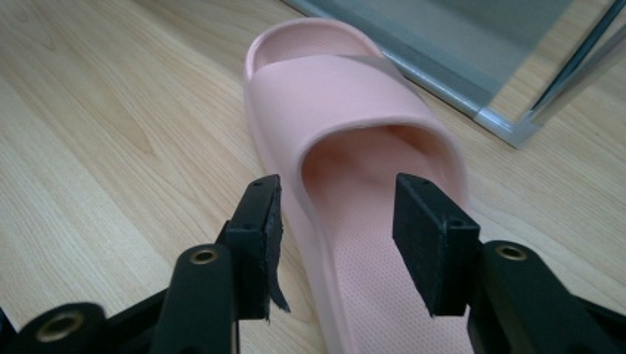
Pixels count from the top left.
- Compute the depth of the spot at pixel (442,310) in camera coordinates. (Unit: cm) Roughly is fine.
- The spot at pixel (442,310) sits about 8 centimeters away.
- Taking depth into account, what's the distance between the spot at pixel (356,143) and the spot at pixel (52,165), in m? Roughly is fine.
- Somewhere around 0.21 meters.
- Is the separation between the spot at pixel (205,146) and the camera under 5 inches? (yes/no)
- no
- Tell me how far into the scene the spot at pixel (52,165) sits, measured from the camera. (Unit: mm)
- The depth is 224 millimeters.
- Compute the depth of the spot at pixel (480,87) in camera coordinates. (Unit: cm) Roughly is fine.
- Its depth is about 24 centimeters.
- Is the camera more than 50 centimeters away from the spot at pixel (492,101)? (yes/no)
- no
